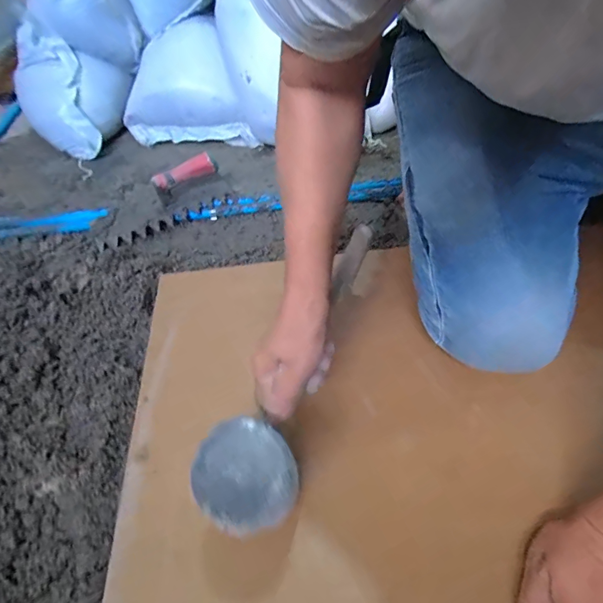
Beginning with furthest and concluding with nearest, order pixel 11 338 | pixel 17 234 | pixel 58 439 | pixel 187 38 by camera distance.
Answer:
pixel 187 38, pixel 17 234, pixel 11 338, pixel 58 439

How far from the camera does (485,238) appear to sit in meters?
0.372

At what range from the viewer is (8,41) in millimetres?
952

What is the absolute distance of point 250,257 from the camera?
639 mm

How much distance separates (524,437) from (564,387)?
7.3cm

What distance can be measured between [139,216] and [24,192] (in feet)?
1.114

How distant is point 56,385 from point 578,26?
1.953 ft

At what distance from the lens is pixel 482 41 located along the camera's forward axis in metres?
0.206

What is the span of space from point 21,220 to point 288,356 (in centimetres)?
75.5

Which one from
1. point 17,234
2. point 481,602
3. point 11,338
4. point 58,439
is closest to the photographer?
point 481,602

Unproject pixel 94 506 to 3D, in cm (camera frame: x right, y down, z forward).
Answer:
(-21.0, 20.9, 39.4)

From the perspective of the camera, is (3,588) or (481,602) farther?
(3,588)

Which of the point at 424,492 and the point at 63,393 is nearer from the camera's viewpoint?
the point at 424,492

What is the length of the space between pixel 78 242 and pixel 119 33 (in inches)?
19.06

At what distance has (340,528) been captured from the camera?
36.0 centimetres

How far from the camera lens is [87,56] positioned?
0.843 meters

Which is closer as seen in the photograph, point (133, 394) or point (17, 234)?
point (133, 394)

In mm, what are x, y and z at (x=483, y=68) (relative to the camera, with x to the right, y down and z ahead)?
(105, -134, 223)

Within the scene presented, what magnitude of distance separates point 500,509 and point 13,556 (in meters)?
0.471

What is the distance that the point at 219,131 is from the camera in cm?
93.3

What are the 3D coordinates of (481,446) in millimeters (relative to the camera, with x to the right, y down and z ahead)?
(189, 152, 406)

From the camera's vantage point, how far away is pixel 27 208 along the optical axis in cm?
85.2

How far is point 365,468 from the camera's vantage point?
1.289ft
